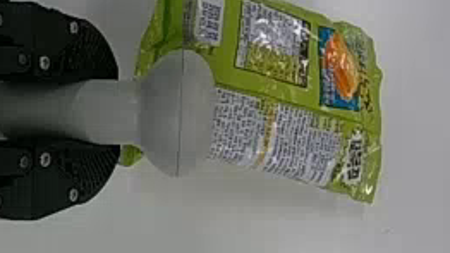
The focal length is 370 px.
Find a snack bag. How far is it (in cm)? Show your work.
Location: (292, 61)
Edge pixels: (243, 165), (291, 5)
Size in the image = sqrt((291 - 243)**2 + (165 - 5)**2) = 167 px
True size ~ 13.6 cm
Depth = focal length * true size / size in the image = 370 * 13.6 / 167 = 30.1 cm
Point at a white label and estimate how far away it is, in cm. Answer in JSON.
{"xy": [210, 2], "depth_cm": 27.2}
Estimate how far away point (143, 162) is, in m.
0.301
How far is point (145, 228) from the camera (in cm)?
29.6
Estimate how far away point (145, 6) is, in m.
0.317
